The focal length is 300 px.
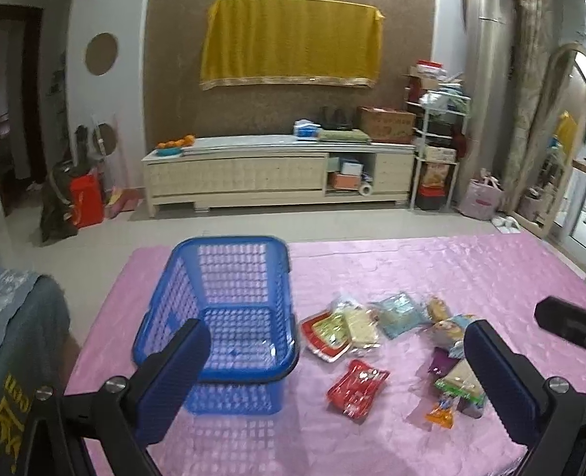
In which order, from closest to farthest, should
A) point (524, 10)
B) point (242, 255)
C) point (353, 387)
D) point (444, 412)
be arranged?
point (444, 412) → point (353, 387) → point (242, 255) → point (524, 10)

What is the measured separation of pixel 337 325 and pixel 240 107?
5.237 feet

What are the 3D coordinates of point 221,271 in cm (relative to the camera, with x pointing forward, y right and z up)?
(43.1, -10.5, -4.9)

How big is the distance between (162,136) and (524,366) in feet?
6.538

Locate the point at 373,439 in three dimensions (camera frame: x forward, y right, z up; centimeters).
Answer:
(25.9, 7.8, -21.7)

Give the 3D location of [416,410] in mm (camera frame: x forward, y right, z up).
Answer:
(285, 137, -204)

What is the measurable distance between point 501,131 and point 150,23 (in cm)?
229.1

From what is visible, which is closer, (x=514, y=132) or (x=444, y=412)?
(x=444, y=412)

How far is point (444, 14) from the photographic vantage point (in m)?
1.362

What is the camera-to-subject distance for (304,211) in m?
1.658

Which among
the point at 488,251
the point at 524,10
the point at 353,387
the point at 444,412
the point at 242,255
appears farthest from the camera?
the point at 524,10

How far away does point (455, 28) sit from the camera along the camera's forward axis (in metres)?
1.401

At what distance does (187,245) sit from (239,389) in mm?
228

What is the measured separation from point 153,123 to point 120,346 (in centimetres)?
167.8

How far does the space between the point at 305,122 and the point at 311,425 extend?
1568 mm

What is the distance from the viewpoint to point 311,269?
543 mm

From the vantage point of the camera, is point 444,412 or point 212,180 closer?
point 444,412

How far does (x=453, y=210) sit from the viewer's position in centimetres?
171.2

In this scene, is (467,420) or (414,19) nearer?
(467,420)

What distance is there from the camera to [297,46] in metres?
1.440

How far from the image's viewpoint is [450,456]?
0.222 meters

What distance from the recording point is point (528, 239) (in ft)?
2.084

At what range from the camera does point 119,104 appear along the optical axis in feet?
4.914
